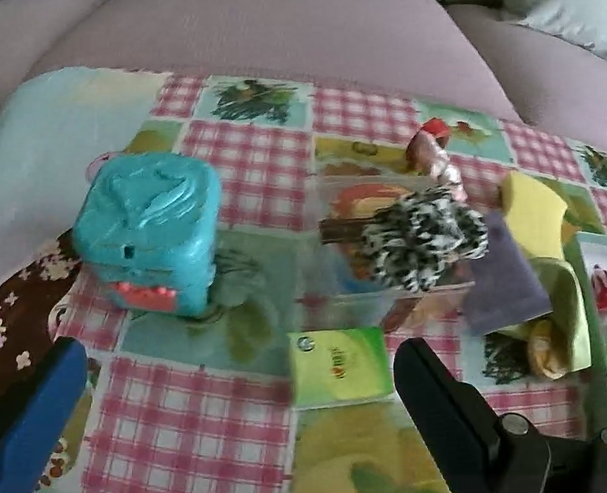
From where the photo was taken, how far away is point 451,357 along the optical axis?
271 millimetres

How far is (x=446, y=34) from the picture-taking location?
625mm

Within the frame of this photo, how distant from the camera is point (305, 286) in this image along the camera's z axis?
0.958ft

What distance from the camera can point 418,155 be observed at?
1.042 feet

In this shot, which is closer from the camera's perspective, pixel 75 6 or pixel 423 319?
pixel 423 319

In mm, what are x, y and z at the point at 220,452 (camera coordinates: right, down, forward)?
(-46, 127, 216)

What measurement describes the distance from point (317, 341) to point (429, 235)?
0.307ft

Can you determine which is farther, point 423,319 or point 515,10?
point 515,10

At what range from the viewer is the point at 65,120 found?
35.6 cm

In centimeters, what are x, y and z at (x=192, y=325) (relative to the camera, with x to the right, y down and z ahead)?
(-7.5, 5.5, 26.2)

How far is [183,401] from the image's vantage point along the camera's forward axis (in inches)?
9.05

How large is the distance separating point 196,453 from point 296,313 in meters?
0.118

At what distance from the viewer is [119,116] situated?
0.369 m

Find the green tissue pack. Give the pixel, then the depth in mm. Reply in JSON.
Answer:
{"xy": [338, 366], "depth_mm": 232}

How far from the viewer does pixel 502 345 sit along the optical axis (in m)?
0.281

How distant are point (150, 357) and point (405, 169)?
282 millimetres

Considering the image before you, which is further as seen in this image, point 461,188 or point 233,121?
point 233,121

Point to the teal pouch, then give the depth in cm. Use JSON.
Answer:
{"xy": [153, 231], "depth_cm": 20.0}

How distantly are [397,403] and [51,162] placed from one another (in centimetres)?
36.5
